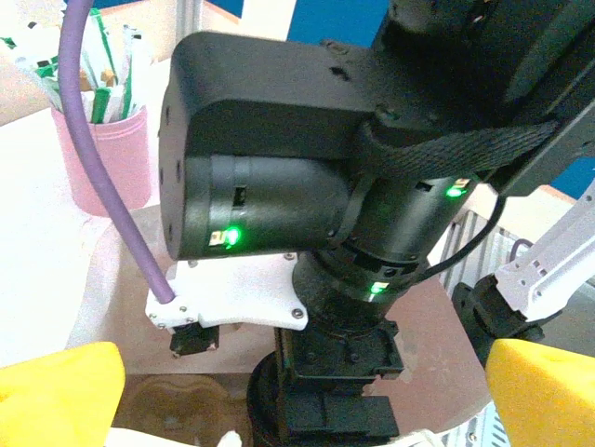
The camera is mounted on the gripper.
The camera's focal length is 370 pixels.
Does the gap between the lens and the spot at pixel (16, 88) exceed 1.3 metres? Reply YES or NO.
NO
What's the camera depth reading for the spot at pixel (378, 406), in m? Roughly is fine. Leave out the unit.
0.19
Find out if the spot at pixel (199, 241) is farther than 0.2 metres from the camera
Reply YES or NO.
NO
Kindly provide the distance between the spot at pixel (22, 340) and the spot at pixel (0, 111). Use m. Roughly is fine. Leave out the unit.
0.40
